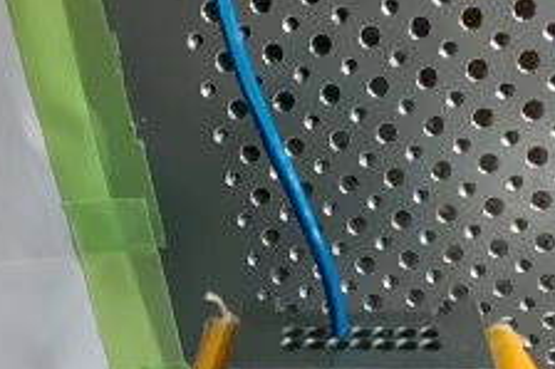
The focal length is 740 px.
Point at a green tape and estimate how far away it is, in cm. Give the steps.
Position in the image: (90, 167)
Endpoints: (61, 188), (145, 166)
Size in the image = √((145 - 61)² + (188 - 166)²) = 87 px
True size ≈ 3.9 cm
Distance = focal length × true size / size in the image = 740 × 3.9 / 87 = 33.2 cm
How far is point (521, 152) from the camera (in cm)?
30.6
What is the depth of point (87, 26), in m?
0.296
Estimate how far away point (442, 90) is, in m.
0.300
